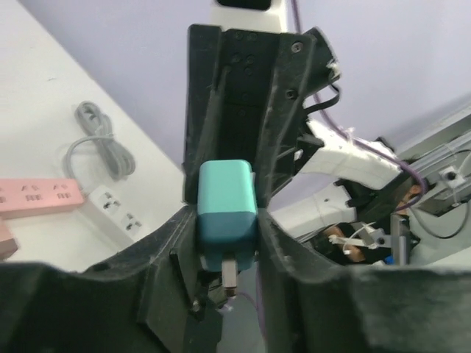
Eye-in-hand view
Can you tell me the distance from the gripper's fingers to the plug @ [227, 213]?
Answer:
The gap is 0.025m.
